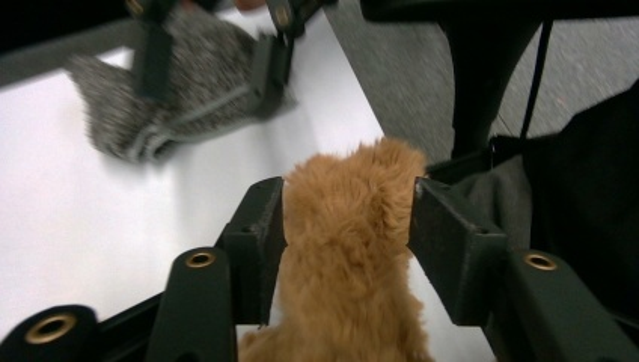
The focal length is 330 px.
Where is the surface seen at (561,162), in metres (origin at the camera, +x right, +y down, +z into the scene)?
(0.219, -0.017, 0.294)

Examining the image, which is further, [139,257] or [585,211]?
[585,211]

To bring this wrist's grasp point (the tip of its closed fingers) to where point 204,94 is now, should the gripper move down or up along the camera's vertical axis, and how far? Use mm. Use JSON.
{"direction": "up", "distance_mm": 73}

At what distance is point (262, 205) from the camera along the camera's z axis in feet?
0.279

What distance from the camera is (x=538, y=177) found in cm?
31.2

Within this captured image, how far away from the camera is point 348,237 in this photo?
6.20 inches

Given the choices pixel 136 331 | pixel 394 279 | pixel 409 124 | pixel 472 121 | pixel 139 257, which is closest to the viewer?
pixel 136 331

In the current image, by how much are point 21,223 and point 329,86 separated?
0.263 meters

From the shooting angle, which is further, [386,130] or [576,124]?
[386,130]

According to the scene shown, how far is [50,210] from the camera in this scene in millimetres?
252

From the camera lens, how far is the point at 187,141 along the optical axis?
0.849ft

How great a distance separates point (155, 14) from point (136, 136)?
3.76 inches

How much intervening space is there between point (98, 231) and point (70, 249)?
0.023m

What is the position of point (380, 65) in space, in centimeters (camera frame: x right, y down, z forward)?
(21.0, -39.8, 112.5)

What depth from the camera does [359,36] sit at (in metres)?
1.194

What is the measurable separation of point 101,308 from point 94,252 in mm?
41

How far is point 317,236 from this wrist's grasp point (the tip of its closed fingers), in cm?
5.1

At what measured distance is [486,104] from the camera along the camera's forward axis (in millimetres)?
390

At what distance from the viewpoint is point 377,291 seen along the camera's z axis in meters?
0.148

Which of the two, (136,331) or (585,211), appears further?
(585,211)

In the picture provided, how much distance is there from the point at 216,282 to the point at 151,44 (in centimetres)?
17.9

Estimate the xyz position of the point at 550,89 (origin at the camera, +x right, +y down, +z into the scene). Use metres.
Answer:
(0.733, -0.290, 1.028)

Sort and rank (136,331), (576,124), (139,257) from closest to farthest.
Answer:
(136,331), (139,257), (576,124)

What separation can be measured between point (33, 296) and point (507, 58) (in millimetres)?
445

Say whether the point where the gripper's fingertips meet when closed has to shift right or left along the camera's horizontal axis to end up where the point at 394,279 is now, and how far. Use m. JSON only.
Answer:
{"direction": "right", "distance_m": 0.025}

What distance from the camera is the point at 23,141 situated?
0.286m

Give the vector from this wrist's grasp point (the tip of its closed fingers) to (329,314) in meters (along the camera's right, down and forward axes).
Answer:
(-0.005, 0.052, 0.032)
